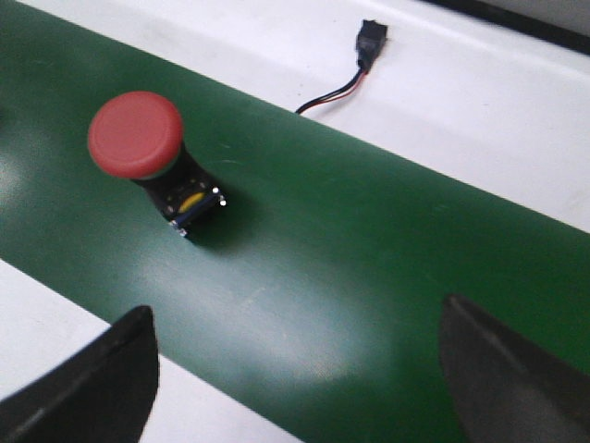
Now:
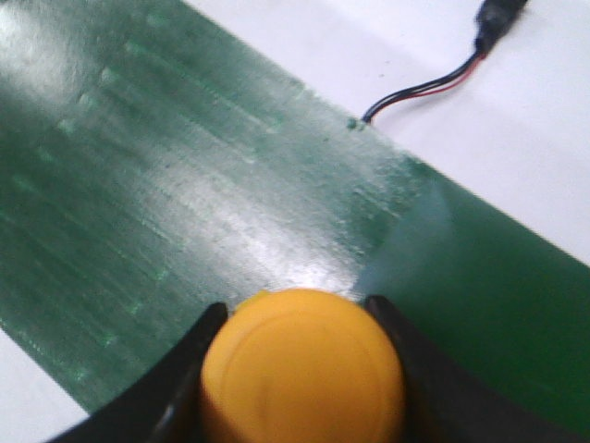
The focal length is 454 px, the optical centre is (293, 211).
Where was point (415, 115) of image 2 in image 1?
[327, 117]
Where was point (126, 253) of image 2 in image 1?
[137, 217]
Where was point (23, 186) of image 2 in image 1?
[54, 187]
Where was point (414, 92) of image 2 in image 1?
[323, 99]
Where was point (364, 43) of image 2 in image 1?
[283, 74]
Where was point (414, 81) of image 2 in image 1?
[321, 94]
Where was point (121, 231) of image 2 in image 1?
[132, 204]
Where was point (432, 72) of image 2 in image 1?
[333, 87]
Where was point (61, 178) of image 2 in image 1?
[82, 177]
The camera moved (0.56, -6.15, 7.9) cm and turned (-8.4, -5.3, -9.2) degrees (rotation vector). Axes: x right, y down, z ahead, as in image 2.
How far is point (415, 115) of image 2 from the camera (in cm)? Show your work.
Same point in image 1: (327, 117)
Lens distortion: small
Corrected for the turn = (327, 117) rotated by (8.4, 5.3, 9.2) degrees = (393, 54)
Parallax in y = 54 - 115 = -61 px
Pixels from centre = 54 - 211 = -157 px
Depth = (focal length * move down - pixels from centre * move ahead) / parallax = (454 * (-6.15) - (-157) * 7.9) / (-61) = (-2792.1 - (-1240.3)) / (-61) = -1551.8 / (-61) = 25.4 cm
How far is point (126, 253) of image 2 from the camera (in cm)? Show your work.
Same point in image 1: (137, 217)
Lens distortion: small
Corrected for the turn = (137, 217) rotated by (8.4, 5.3, 9.2) degrees = (187, 130)
Parallax in y = 130 - 253 = -123 px
Pixels from centre = 130 - 211 = -81 px
Depth = (focal length * move down - pixels from centre * move ahead) / parallax = (454 * (-6.15) - (-81) * 7.9) / (-123) = (-2792.1 - (-639.9)) / (-123) = -2152.2 / (-123) = 17.5 cm
